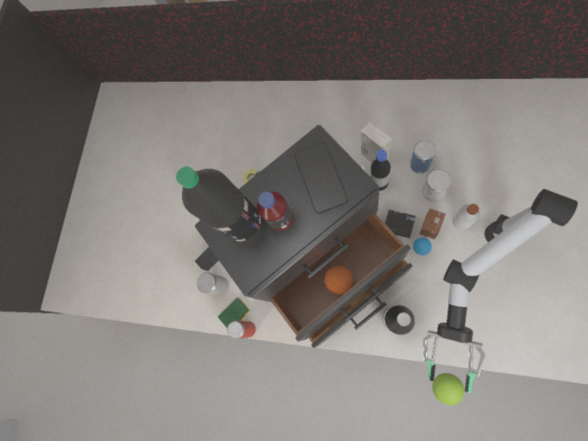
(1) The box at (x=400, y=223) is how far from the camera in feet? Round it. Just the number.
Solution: 4
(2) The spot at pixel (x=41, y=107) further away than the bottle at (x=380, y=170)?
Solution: yes
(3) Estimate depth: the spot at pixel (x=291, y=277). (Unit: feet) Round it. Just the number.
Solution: 3
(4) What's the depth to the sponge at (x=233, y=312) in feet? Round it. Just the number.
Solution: 4
